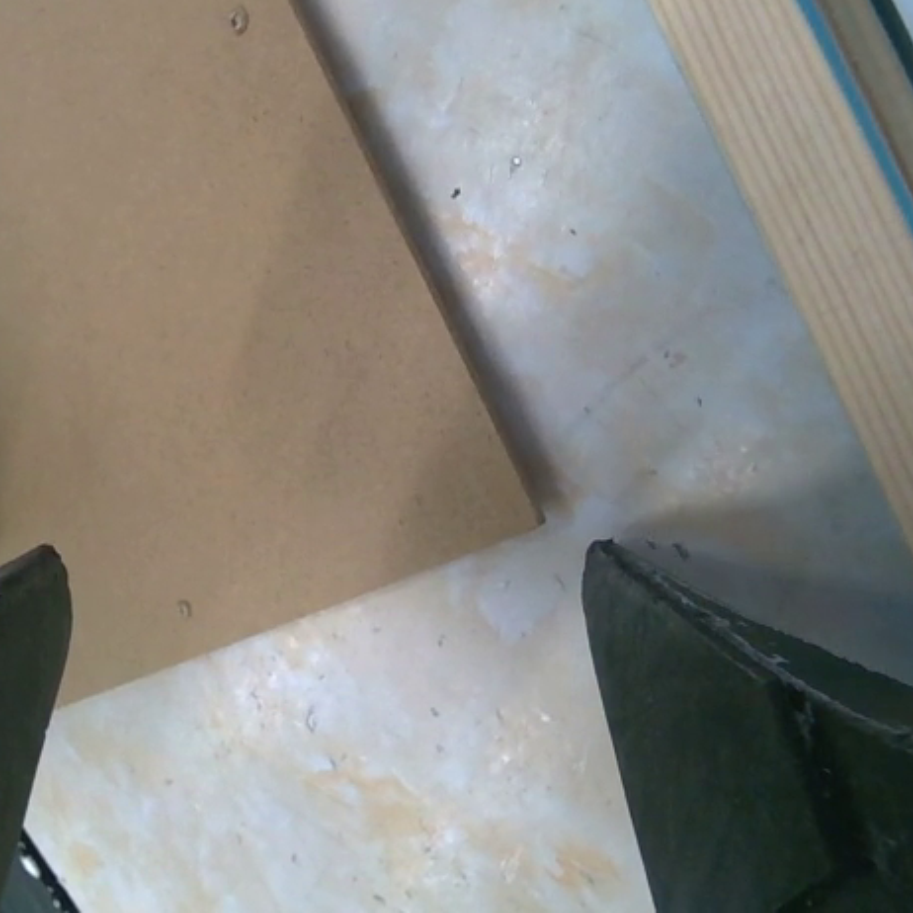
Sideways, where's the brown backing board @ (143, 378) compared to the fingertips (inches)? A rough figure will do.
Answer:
Left 2 in
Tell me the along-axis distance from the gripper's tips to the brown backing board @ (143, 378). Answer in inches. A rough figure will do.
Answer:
Approximately 3 in
